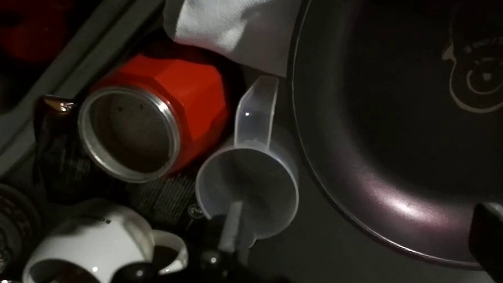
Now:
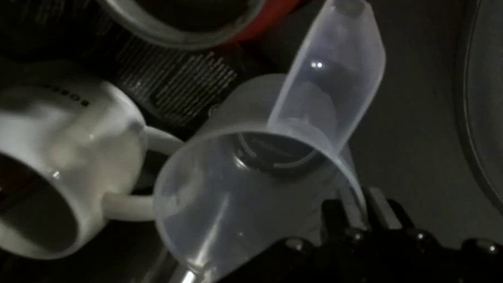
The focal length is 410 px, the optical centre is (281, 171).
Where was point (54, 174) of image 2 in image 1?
[95, 269]
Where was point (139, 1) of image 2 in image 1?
[122, 162]
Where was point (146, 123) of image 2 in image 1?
[151, 227]
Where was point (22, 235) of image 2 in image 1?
out of view
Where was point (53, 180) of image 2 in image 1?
[95, 273]
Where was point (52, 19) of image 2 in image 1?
[84, 176]
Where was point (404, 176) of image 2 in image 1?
[335, 228]
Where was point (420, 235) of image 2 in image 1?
on the gripper
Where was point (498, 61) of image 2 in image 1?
[352, 142]
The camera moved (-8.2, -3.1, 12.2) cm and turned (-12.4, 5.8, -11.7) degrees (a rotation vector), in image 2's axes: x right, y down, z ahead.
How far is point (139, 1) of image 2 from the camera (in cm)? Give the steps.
Same point in image 1: (122, 162)
Lens distortion: small
Without the rotation = (122, 162) rotated by (12.4, -5.8, 11.7) degrees = (80, 29)
Shift in x = 80 - 139 = -59 px
Pixels from centre = 80 - 281 = -201 px
Depth = (focal length × move right - pixels from centre × move ahead) / shift = (410 × (-8.2) - (-201) × 12.2) / (-59) = (-3362 - (-2452.2)) / (-59) = -909.8 / (-59) = 15.4 cm
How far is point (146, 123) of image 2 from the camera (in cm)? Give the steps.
Same point in image 1: (151, 227)
Lens distortion: small
Without the rotation = (151, 227) rotated by (12.4, -5.8, 11.7) degrees = (104, 106)
Shift in x = 104 - 146 = -42 px
Pixels from centre = 104 - 281 = -177 px
Depth = (focal length × move right - pixels from centre × move ahead) / shift = (410 × (-8.2) - (-177) × 12.2) / (-42) = (-3362 - (-2159.4)) / (-42) = -1202.6 / (-42) = 28.6 cm
